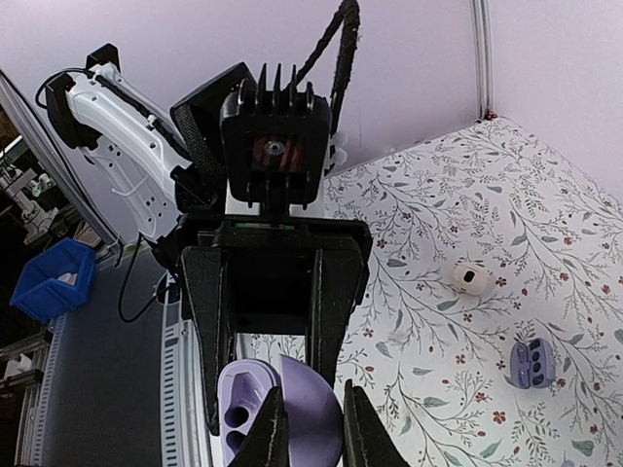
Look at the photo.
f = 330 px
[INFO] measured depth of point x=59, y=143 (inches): 22.0
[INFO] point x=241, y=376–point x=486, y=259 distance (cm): 46.6
